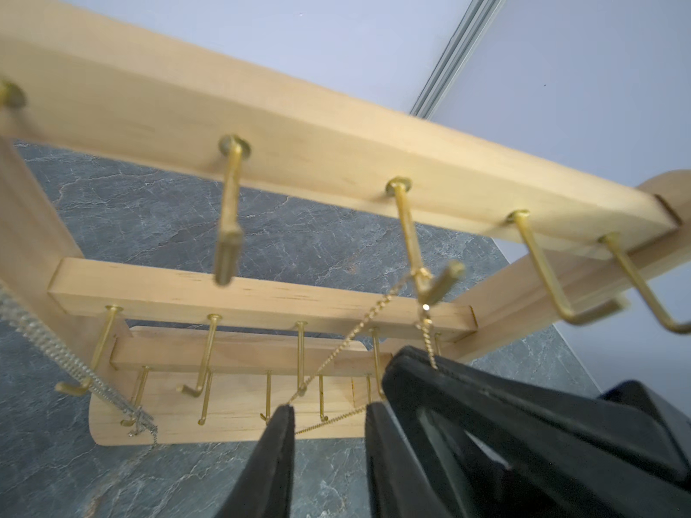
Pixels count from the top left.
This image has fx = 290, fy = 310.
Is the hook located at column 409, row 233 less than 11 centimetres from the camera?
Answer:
Yes.
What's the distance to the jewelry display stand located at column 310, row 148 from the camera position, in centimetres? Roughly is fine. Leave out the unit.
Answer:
7
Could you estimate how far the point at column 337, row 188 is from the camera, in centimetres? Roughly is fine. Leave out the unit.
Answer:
8
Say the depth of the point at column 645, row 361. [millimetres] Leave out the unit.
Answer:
473
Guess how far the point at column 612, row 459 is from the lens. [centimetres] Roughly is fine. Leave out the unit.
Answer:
8
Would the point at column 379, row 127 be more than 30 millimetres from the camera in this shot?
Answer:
Yes.
